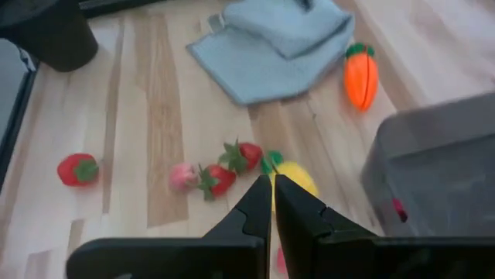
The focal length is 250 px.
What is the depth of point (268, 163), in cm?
25.8
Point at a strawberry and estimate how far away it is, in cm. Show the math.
Pixel: (217, 177)
Endpoints: (200, 182), (233, 182)
Apparent span = 233 - 200 = 33 px
Real span: about 3.5 cm
Distance from the camera = focal length * real span / apparent span = 250 * 3.5 / 33 = 26.5 cm
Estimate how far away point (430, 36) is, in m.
0.35
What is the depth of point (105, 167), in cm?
30.9
